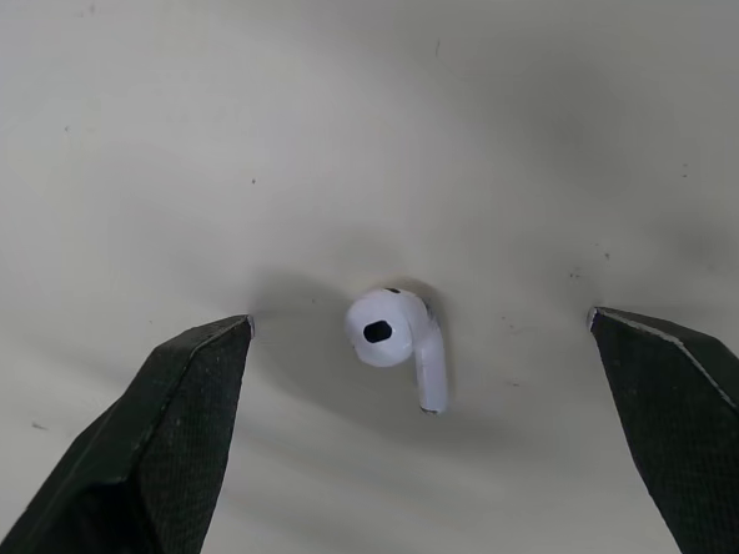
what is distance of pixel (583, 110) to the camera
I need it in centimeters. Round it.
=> 8 centimeters
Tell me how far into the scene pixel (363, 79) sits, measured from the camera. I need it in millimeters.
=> 87 millimeters
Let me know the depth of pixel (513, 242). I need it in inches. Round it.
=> 4 inches
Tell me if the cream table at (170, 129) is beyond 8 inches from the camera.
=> nope
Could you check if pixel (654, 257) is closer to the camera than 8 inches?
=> yep
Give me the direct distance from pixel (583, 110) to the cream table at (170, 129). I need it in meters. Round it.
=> 0.08 meters
